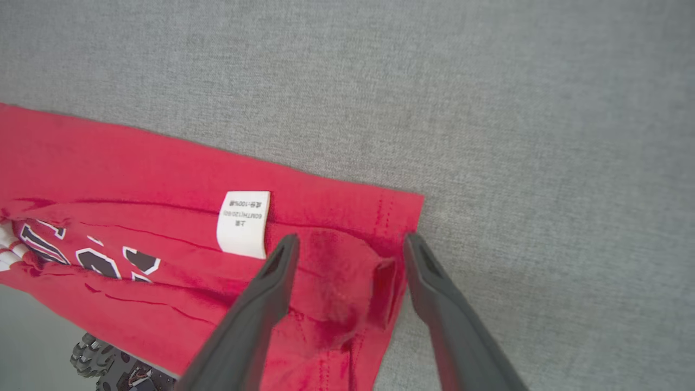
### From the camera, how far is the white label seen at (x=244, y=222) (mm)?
121 mm

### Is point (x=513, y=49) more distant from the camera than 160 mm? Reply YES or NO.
NO

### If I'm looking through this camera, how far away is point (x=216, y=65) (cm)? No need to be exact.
13 cm

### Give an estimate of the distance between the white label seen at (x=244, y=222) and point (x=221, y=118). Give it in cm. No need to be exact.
6 cm

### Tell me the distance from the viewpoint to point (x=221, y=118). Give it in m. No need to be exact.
0.13 m

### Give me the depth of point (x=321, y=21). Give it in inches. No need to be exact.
5 in

